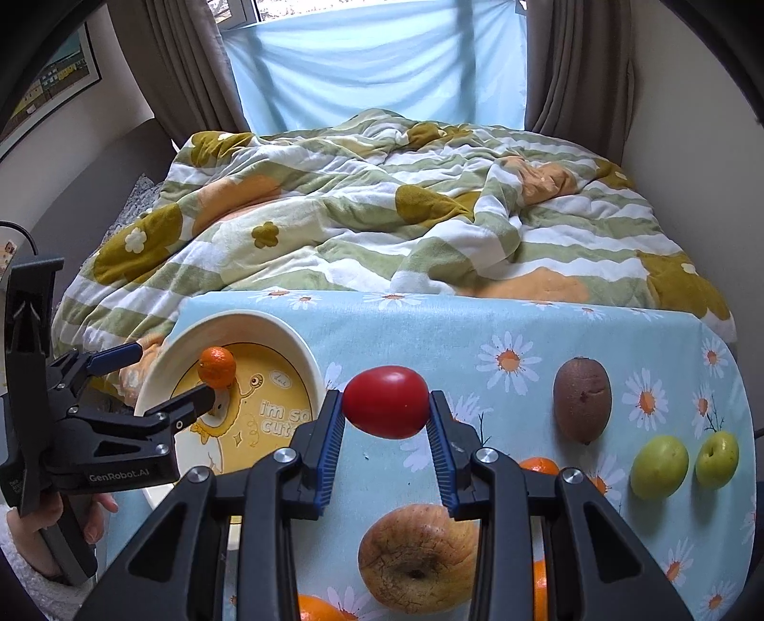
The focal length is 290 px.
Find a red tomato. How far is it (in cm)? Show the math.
Position in the image: (386, 401)
Opposite edges: (342, 402), (429, 402)
Size in the image = 429 − 342 = 87 px
True size ≈ 3.5 cm
Depth = focal length × true size ÷ size in the image = 290 × 3.5 ÷ 87 = 11.7 cm
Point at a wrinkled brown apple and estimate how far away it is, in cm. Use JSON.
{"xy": [418, 564], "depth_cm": 10.7}
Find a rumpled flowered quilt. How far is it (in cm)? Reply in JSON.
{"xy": [358, 215], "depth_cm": 60.3}
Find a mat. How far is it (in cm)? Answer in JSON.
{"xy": [430, 325], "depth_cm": 25.0}
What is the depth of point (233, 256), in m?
0.589
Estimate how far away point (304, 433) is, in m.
0.095
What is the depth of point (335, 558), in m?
0.157
